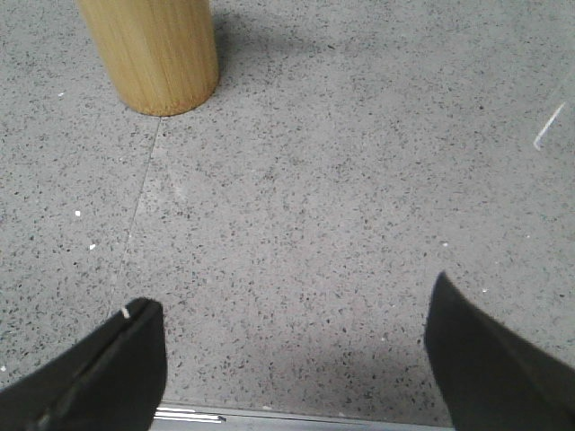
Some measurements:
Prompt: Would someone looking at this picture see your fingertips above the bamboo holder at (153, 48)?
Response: no

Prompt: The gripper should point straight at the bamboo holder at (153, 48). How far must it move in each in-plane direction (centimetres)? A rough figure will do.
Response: left: 9 cm, up: 6 cm

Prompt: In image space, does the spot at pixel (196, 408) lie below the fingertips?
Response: yes

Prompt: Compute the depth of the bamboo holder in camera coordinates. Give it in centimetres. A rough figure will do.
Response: 28 cm

